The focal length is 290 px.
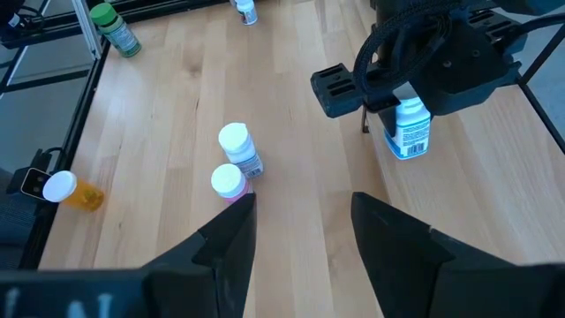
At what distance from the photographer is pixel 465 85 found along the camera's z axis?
18.8 cm

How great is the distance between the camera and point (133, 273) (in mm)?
34

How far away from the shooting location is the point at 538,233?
28.2 cm

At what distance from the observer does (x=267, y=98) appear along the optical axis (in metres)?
0.490

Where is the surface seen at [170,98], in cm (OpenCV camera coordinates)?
(-20.6, -11.2, 53.3)

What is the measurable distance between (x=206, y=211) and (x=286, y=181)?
0.122m

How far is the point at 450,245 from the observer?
2.57 inches

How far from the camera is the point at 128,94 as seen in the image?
0.561 m

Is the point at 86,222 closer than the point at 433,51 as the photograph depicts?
No

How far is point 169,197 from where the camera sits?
1.412ft

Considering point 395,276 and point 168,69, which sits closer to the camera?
point 395,276

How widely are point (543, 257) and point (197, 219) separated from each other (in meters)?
0.393

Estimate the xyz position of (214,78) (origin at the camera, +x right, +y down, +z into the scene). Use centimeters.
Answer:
(-12.7, -15.2, 53.9)

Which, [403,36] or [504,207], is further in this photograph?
[504,207]

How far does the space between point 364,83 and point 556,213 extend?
248mm

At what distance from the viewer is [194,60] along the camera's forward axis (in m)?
0.573

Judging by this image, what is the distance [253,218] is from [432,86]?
17.3cm

